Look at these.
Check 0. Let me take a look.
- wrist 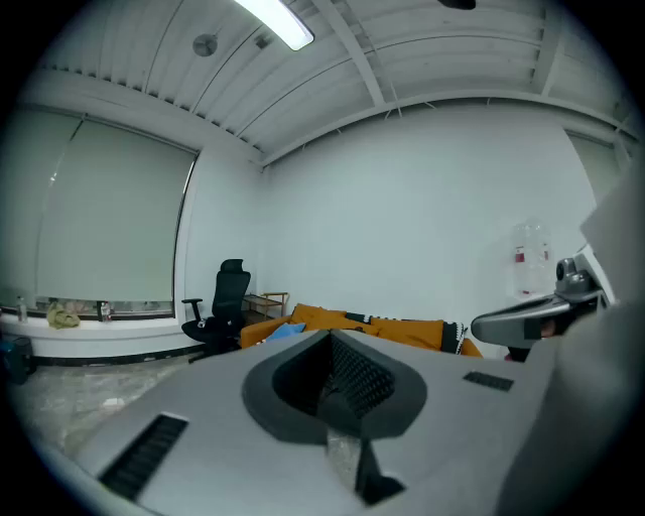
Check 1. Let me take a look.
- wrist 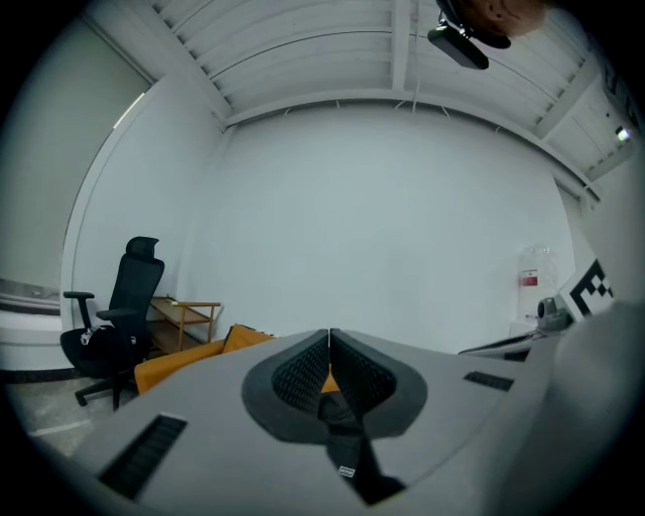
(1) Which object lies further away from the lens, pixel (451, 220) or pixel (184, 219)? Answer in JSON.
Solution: {"estimate": "pixel (184, 219)"}
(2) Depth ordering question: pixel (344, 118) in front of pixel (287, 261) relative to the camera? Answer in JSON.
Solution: {"estimate": false}
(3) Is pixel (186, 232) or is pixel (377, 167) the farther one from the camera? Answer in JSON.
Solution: {"estimate": "pixel (186, 232)"}
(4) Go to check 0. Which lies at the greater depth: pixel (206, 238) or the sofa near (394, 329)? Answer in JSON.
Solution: {"estimate": "pixel (206, 238)"}
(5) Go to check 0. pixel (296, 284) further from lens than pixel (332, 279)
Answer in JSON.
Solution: {"estimate": true}
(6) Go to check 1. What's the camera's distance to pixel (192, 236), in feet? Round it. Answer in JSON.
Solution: {"estimate_ft": 4}
